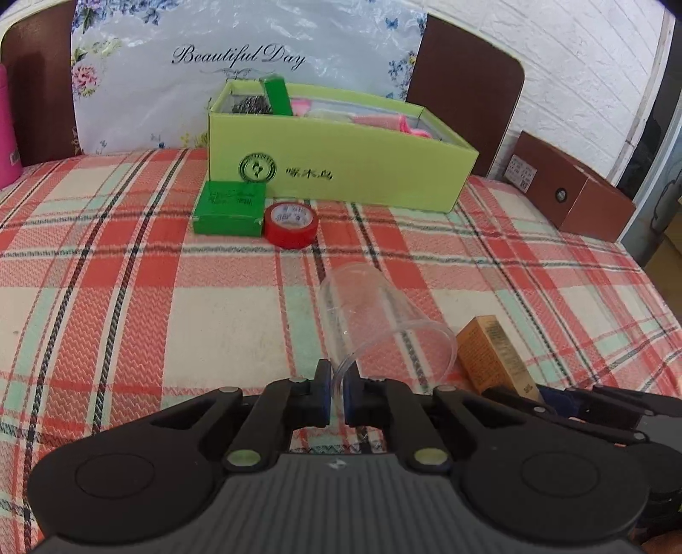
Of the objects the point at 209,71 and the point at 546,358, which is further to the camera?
the point at 209,71

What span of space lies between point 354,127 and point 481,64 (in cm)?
30.7

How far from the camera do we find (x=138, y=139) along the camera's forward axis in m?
0.346

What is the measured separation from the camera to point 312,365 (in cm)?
19.0

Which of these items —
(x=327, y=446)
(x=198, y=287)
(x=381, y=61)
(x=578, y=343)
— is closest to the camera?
(x=327, y=446)

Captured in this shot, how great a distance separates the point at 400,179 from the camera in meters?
0.313

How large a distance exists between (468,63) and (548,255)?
0.311m

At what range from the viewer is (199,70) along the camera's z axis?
0.303 m

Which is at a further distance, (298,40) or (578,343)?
(298,40)

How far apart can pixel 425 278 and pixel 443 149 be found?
137 millimetres

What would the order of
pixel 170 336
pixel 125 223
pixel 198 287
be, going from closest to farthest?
pixel 170 336, pixel 198 287, pixel 125 223

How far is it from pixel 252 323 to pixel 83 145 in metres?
0.407

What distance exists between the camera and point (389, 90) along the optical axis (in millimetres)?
381

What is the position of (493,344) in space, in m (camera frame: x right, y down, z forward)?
(0.104, 0.037, 0.191)

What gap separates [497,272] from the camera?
31.0 cm

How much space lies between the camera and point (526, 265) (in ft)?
1.104

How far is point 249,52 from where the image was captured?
30.5 cm

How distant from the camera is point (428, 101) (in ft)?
1.318

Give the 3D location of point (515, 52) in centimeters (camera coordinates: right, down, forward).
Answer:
(30.6, -40.3, 36.2)

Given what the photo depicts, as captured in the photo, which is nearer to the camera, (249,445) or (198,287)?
(249,445)

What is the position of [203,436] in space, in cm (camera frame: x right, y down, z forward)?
(-3.1, 3.5, 6.4)

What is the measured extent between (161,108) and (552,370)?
21.17 inches

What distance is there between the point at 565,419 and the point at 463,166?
0.276 metres
